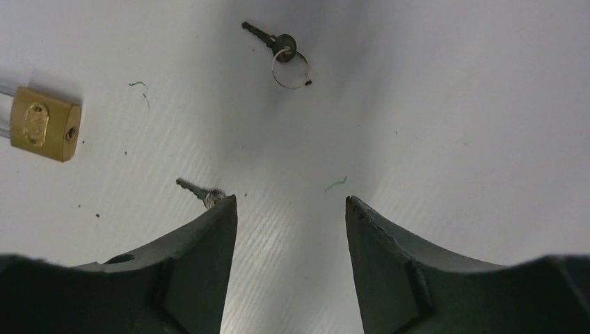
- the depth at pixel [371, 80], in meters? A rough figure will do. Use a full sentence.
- From the lens, pixel [371, 80] is about 0.18 meters away.
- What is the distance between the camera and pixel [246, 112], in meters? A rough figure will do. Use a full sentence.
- The camera is separated from pixel [246, 112] by 0.18 meters.
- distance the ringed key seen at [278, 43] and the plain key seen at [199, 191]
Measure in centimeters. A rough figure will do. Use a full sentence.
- The real-world distance between the ringed key seen at [278, 43] and the plain key seen at [199, 191] is approximately 10 centimeters.
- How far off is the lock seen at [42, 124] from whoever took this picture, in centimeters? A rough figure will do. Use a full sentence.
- The distance between the lens and the lock seen at [42, 124] is 17 centimeters.
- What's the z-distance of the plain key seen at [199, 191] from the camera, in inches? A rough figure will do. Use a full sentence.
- In this image, the depth of the plain key seen at [199, 191] is roughly 8 inches.
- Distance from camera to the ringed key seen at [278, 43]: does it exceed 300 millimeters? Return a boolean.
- false
